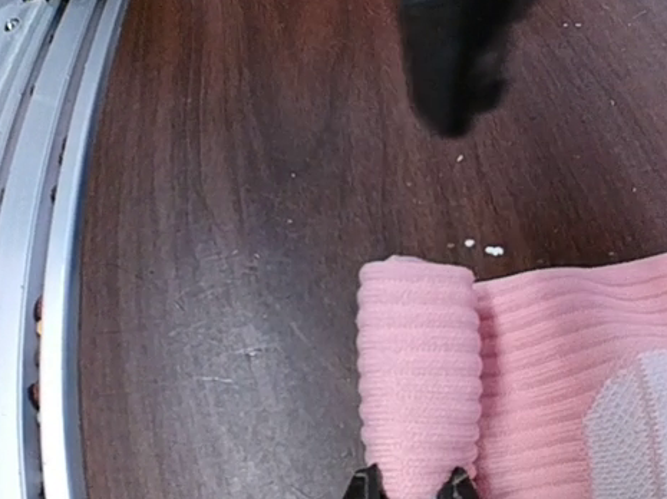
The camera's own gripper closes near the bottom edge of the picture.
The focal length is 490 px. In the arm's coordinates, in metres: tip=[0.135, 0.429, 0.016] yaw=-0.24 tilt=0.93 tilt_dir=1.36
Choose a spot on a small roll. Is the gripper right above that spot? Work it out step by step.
Small roll: at (419, 369)
Going straight down, the gripper lands at: (412, 489)
Error right in the picture ≈ 0.003 m
Error up in the picture ≈ 0.023 m
Picture right, in the arm's axes = (cos(yaw), sin(yaw)) = (cos(-0.24), sin(-0.24)) = (0.971, -0.238)
Picture up, in the arm's axes = (-sin(yaw), cos(yaw)) = (0.238, 0.971)
Move = error right × picture right + error up × picture up = 0.003 × (0.971, -0.238) + 0.023 × (0.238, 0.971) = (0.008, 0.022) m
Goal = tip + move = (0.135, 0.429) + (0.008, 0.022) = (0.143, 0.451) m
Length of the move = √(0.008² + 0.022²) = 0.023 m
Lined up (within 0.02 m)? 0.023 ≥ 0.02, so no
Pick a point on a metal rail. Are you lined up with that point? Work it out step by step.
Metal rail: at (10, 319)
Going straight down, the gripper lands at: (412, 489)
Error right in the picture ≈ -0.132 m
Error up in the picture ≈ 0.037 m
Picture right, in the arm's axes = (cos(yaw), sin(yaw)) = (cos(-0.24), sin(-0.24)) = (0.971, -0.238)
Picture up, in the arm's axes = (-sin(yaw), cos(yaw)) = (0.238, 0.971)
Move = error right × picture right + error up × picture up = -0.132 × (0.971, -0.238) + 0.037 × (0.238, 0.971) = (-0.119, 0.067) m
Goal = tip + move = (0.135, 0.429) + (-0.119, 0.067) = (0.016, 0.496) m
Length of the move = √((-0.119)² + 0.067²) = 0.137 m
Lined up (within 0.02 m)? 0.137 ≥ 0.02, so no
